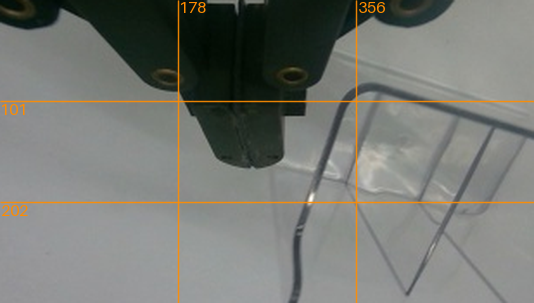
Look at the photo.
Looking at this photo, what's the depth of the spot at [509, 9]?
16.2cm

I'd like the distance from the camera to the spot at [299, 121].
17.5cm

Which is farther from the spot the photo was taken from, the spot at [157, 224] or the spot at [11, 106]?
The spot at [157, 224]

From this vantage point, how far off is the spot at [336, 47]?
16.4cm

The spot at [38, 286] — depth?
19.9cm

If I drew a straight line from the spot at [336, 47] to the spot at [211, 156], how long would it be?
7.5cm

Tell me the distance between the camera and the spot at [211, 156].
17.9cm

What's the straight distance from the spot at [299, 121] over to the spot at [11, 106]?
12.5cm

